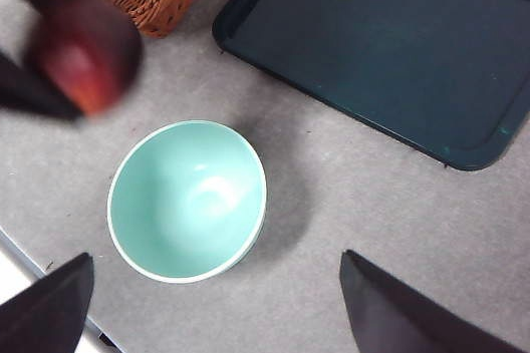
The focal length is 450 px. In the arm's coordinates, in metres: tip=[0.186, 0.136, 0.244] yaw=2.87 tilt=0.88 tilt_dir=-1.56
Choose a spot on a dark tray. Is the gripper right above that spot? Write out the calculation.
Dark tray: pixel (408, 38)
Where the gripper would land: (318, 338)
Offset right in the picture ~ 0.096 m
Offset up in the picture ~ 0.227 m
Picture right, in the arm's axes = (cos(yaw), sin(yaw)) = (cos(2.87), sin(2.87)) = (-0.963, 0.268)
Picture up, in the arm's axes = (-sin(yaw), cos(yaw)) = (-0.268, -0.963)
Move = offset right * picture right + offset up * picture up = 0.096 * (-0.963, 0.268) + 0.227 * (-0.268, -0.963) = (-0.153, -0.193) m
New position = tip + move = (0.186, 0.136) + (-0.153, -0.193) = (0.033, -0.057) m
Distance to move = sqrt((-0.153)**2 + (-0.193)**2) = 0.246 m
Lined up (within 0.02 m)? 0.246 >= 0.02, so no
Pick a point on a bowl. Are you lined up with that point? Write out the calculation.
Bowl: pixel (187, 197)
Where the gripper would land: (318, 338)
Offset right in the picture ~ -0.096 m
Offset up in the picture ~ 0.110 m
Picture right, in the arm's axes = (cos(yaw), sin(yaw)) = (cos(2.87), sin(2.87)) = (-0.963, 0.268)
Picture up, in the arm's axes = (-sin(yaw), cos(yaw)) = (-0.268, -0.963)
Move = offset right * picture right + offset up * picture up = -0.096 * (-0.963, 0.268) + 0.110 * (-0.268, -0.963) = (0.063, -0.132) m
New position = tip + move = (0.186, 0.136) + (0.063, -0.132) = (0.249, 0.004) m
Distance to move = sqrt(0.063**2 + (-0.132)**2) = 0.146 m
Lined up (within 0.02 m)? 0.146 >= 0.02, so no
